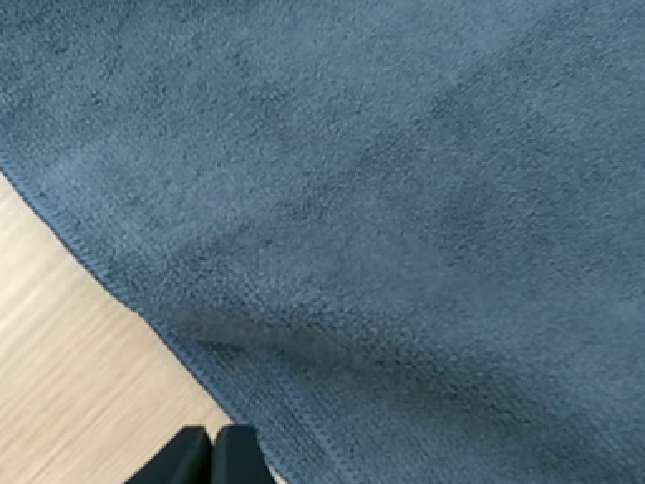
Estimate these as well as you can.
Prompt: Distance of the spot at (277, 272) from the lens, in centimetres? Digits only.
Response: 18.3

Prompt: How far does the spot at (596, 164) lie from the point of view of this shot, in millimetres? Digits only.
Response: 206

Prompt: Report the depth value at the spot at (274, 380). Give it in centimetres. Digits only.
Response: 18.7

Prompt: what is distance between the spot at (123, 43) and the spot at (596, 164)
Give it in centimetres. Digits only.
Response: 15.9

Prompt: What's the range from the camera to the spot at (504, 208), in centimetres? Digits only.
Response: 20.3

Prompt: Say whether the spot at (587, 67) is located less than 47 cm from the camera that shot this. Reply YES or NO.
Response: YES

